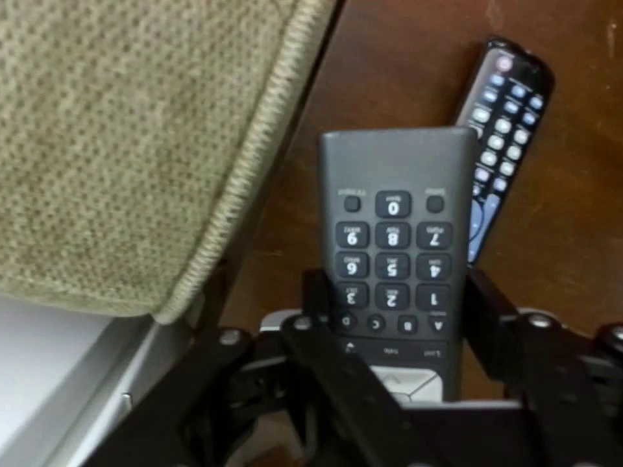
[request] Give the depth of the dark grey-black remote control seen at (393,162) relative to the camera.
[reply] about 14.9cm
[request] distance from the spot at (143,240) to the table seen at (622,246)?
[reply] about 32.1cm
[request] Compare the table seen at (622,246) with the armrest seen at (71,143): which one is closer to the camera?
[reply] the armrest
